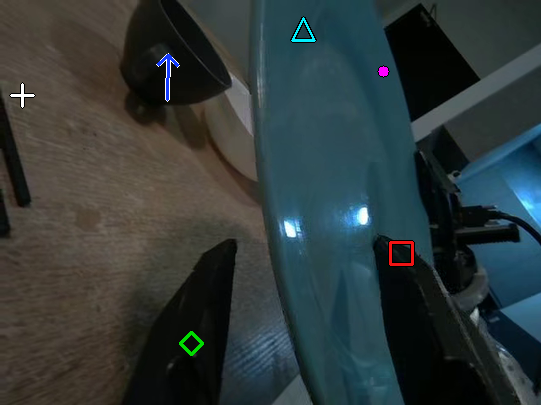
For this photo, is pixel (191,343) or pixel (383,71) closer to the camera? Pixel (191,343).
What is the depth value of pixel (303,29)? 12.2 cm.
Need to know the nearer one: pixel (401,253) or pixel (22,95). Pixel (401,253).
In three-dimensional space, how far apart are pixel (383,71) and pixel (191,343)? 17.7 cm.
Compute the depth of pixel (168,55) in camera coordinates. 24.7 cm.
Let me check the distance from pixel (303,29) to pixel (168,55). 15.8 cm.
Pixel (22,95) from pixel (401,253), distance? 19.0 cm.
